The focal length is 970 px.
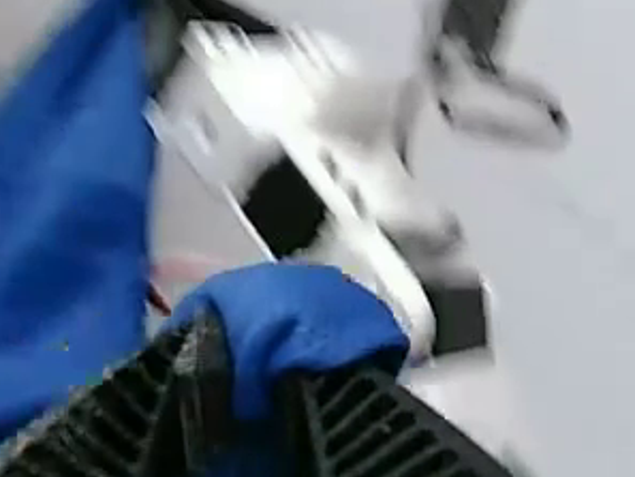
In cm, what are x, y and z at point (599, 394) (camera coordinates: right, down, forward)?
(21.0, 11.6, 74.7)

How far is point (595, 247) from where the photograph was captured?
758 mm

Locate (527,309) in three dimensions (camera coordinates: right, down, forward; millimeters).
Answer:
(170, 57, 803)

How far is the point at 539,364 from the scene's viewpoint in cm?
79.0

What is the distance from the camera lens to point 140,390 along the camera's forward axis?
0.115 m

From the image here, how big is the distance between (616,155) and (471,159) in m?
0.145

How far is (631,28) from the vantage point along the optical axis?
75.0cm

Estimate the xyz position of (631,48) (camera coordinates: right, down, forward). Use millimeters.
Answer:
(241, -146, 749)

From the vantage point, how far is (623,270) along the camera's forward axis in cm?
74.0

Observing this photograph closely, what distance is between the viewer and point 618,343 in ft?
2.417

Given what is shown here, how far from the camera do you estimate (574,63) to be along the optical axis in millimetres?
789

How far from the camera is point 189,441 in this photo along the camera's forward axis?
0.117 meters

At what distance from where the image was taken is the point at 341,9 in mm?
1015
